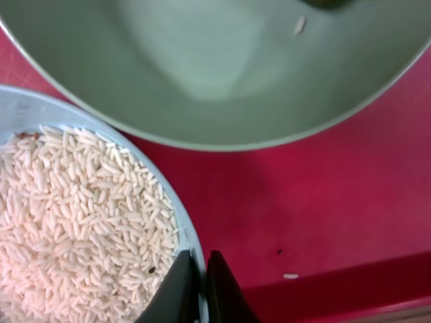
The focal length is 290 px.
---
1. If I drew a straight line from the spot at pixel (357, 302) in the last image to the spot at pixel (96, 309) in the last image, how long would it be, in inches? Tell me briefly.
~4.4 inches
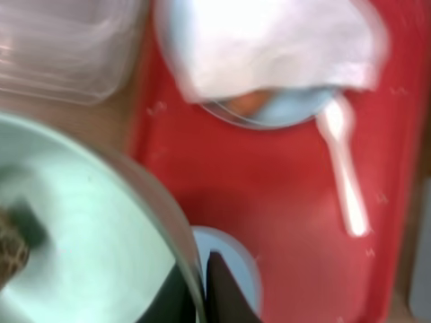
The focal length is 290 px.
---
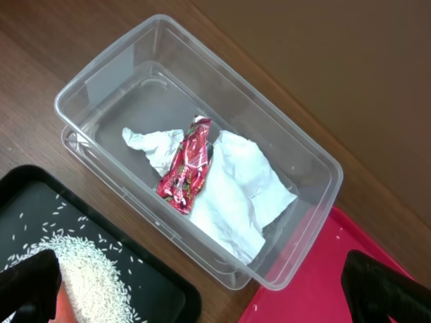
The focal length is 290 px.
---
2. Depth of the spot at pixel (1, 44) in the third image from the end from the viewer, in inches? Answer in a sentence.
I'd estimate 4.2 inches.
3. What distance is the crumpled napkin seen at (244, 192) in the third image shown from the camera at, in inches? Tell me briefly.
Close to 16.3 inches.
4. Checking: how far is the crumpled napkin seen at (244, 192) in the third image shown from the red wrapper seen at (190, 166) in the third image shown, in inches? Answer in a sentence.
I'd say 3.5 inches.
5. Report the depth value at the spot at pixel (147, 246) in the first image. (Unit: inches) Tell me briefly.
4.5 inches.
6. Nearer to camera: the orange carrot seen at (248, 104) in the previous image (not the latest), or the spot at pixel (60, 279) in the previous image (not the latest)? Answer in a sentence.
The spot at pixel (60, 279) in the previous image (not the latest) is nearer.
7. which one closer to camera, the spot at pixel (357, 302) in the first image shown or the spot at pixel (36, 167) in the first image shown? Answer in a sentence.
The spot at pixel (36, 167) in the first image shown is the nearer one.
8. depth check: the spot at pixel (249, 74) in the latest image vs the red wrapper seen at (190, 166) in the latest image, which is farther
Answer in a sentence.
The spot at pixel (249, 74) in the latest image, it's more distant.
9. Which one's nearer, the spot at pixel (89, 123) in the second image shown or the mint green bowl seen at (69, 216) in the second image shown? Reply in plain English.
The mint green bowl seen at (69, 216) in the second image shown, by the look of it.
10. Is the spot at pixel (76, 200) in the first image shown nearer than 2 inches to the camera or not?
no
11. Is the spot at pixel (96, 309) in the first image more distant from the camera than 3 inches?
yes
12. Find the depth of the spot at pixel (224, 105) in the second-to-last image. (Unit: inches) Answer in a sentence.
The spot at pixel (224, 105) in the second-to-last image sits about 10.4 inches away.
